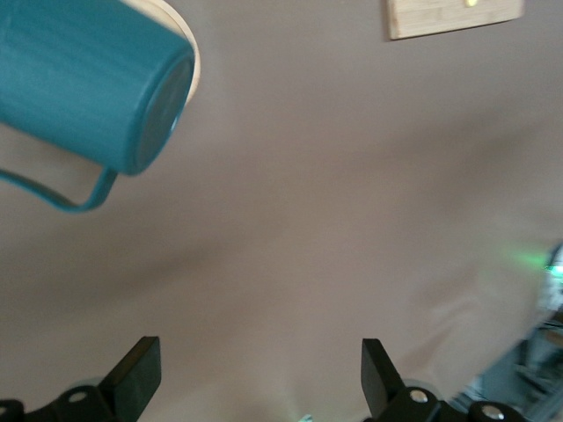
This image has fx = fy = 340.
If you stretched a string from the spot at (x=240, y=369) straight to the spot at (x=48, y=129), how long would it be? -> Estimated: 0.497 m.
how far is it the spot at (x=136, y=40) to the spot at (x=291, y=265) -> About 0.440 m, straight-line.
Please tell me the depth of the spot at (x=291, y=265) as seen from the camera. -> The camera is 0.550 m from the spot at (x=291, y=265).
